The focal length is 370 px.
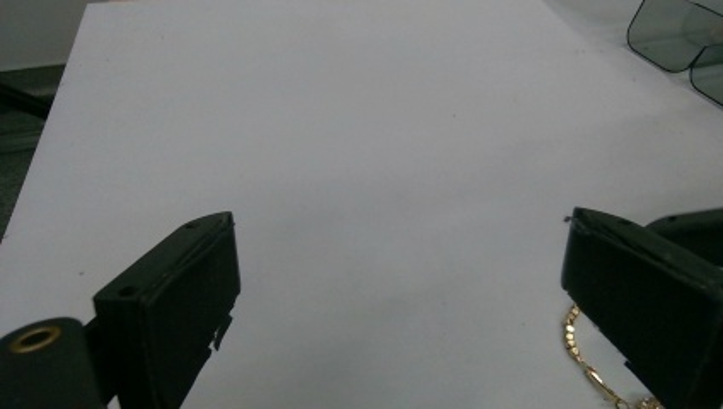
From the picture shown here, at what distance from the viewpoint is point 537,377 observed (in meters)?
0.135

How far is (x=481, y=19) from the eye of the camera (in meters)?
0.324

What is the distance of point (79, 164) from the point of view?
0.646 ft

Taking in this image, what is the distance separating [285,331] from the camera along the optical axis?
14.3 cm

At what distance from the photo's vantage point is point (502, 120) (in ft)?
0.763

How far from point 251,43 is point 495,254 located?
238 millimetres

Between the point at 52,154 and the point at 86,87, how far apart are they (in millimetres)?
64

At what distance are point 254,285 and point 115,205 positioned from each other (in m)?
0.087

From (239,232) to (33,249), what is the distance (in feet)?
0.294

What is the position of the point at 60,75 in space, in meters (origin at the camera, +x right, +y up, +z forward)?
(-1.008, 0.432, 1.228)

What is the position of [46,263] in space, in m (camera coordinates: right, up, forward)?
(-0.136, -0.025, 0.159)

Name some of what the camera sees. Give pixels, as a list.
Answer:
- chain [594, 375]

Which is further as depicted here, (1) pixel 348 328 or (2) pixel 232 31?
(2) pixel 232 31

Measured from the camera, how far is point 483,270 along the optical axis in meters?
0.163

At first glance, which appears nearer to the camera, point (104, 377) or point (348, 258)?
point (104, 377)

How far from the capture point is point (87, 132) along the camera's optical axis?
0.213m

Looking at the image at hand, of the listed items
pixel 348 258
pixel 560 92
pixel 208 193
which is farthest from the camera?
pixel 560 92

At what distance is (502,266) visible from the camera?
0.165 meters
